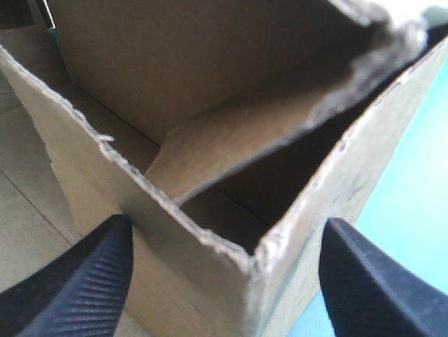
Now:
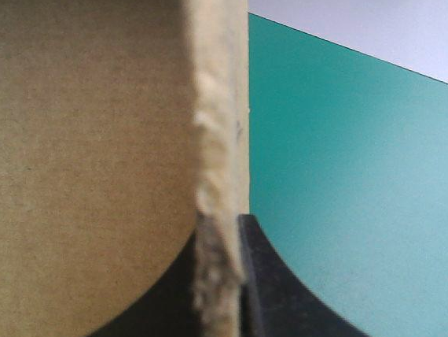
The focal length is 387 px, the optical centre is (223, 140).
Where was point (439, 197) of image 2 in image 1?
out of view
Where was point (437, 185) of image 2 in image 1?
out of view
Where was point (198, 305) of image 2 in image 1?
on the gripper
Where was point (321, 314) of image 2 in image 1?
on the gripper
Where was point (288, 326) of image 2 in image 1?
on the gripper
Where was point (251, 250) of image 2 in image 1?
on the gripper
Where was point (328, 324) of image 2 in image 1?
on the gripper
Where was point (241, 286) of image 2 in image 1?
on the gripper
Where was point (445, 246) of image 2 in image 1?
out of view
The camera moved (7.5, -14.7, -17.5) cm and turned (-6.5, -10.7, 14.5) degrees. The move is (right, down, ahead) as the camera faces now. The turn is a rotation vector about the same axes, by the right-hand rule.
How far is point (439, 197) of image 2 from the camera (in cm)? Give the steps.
Same point in image 1: out of view, so can't triangulate
Depth ≈ 46.9 cm
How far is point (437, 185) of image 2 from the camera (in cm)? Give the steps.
Same point in image 1: out of view, so can't triangulate
Depth ≈ 47.8 cm
